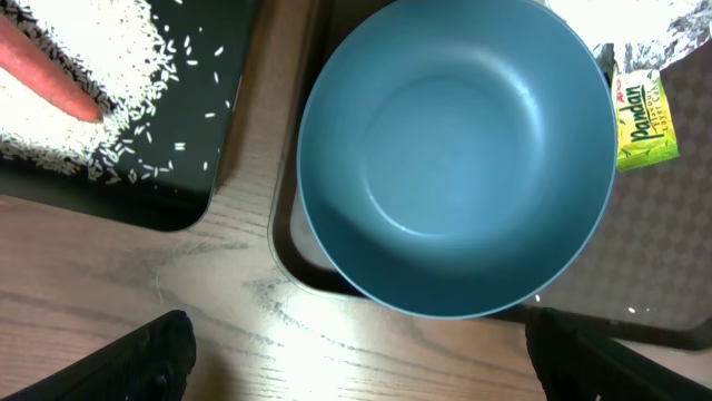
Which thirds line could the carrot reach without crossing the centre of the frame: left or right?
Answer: left
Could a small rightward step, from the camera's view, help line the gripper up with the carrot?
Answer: no
